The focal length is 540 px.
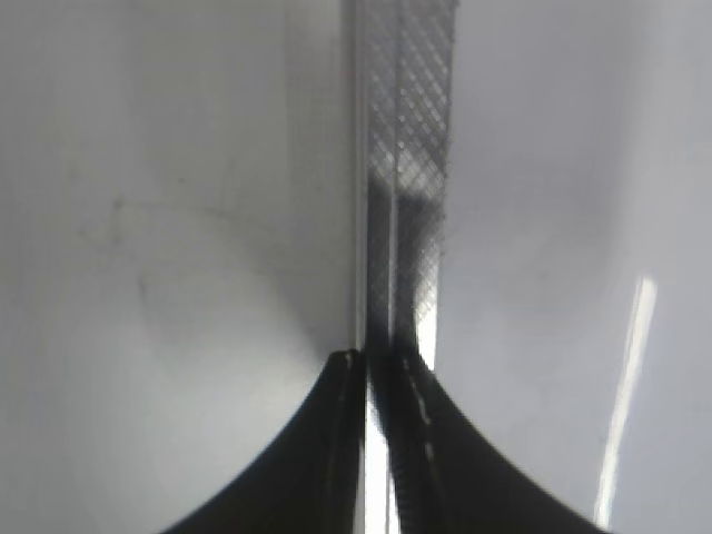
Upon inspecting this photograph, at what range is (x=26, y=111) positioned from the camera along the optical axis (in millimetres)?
99

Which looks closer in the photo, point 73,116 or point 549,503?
point 549,503

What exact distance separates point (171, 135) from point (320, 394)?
54 mm

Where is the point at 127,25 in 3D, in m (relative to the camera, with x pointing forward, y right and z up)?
(0.096, -0.040, 0.040)

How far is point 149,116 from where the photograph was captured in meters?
0.101

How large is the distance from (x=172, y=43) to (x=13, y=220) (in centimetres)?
4.3

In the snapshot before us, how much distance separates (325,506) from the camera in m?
0.068

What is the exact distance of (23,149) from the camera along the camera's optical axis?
0.101m

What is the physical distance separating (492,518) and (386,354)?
0.054 m

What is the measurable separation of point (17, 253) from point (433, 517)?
0.285 feet

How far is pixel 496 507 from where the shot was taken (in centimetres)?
6.5

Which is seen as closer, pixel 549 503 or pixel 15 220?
pixel 549 503

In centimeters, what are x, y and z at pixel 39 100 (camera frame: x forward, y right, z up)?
(9.9, -5.7, 2.7)

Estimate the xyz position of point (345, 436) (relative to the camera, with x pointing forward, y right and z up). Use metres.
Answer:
(0.083, -0.002, -0.028)

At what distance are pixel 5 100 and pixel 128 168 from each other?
25mm

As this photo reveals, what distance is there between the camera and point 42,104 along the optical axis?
3.90 inches

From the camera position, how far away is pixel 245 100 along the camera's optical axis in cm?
10.0

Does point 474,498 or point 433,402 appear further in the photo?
point 433,402

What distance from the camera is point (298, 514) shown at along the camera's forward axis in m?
0.064

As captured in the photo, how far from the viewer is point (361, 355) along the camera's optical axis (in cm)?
11.5
